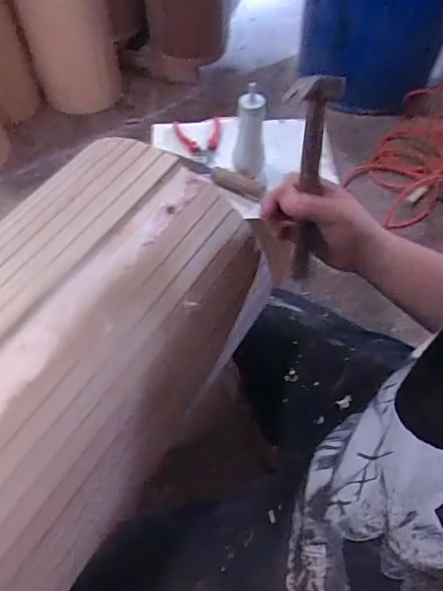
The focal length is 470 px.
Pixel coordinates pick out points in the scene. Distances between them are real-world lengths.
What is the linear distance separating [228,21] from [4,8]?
2.993 feet

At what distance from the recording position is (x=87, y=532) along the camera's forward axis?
44.2cm

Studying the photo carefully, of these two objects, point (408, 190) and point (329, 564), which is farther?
point (408, 190)

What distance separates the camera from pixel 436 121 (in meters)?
1.742

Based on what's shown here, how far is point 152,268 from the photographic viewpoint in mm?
473

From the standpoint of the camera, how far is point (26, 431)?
0.406m

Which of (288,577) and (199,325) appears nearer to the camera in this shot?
(288,577)

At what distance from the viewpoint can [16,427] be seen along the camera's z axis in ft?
1.319

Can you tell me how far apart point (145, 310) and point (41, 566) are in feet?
0.790

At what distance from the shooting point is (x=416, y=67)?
5.421 ft

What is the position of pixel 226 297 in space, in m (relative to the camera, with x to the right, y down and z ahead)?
(0.006, 0.002, 0.533)

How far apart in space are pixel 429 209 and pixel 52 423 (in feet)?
4.864

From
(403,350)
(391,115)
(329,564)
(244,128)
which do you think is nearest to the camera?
(329,564)

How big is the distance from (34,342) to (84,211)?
5.72 inches

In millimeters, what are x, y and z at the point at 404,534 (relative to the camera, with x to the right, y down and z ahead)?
(97, 126, 246)

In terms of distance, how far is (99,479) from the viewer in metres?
0.445

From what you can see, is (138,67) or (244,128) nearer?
(244,128)

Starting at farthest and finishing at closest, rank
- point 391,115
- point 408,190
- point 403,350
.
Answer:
point 391,115 > point 408,190 > point 403,350

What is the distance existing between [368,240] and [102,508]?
37.8cm

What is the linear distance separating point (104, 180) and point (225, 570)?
42.7cm

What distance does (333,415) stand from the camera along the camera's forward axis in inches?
22.10

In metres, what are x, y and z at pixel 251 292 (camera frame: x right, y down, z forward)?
(0.036, -0.004, 0.566)

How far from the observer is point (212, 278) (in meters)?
0.504
